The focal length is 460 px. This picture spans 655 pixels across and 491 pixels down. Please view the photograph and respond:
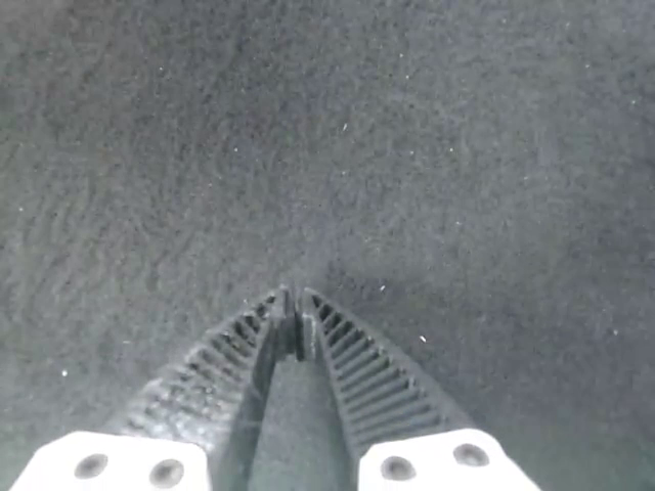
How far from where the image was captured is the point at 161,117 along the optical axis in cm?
16.2

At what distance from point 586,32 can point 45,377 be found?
20.4 cm

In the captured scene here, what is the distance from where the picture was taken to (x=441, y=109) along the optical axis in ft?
0.520

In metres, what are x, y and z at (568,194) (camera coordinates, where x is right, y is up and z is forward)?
(0.081, 0.014, 0.153)

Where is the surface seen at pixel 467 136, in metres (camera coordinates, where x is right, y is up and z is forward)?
(0.049, 0.035, 0.157)

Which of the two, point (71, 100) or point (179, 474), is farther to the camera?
point (71, 100)

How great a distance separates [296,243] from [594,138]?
0.342ft

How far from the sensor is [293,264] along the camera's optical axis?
143mm

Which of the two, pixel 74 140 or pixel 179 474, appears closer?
pixel 179 474

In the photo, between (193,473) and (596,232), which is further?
(596,232)

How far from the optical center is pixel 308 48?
0.161 metres

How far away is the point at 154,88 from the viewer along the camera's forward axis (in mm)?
162

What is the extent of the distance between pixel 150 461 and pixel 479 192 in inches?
4.70

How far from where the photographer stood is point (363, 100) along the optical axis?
16.0 cm

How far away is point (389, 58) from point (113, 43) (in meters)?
0.096

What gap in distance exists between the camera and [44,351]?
0.475 feet

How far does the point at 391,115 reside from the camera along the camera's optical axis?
15.9cm

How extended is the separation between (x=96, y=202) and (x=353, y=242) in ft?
0.279

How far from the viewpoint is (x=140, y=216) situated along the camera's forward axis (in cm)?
15.1

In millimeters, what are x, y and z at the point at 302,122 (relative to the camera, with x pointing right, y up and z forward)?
(-7, 40, 161)
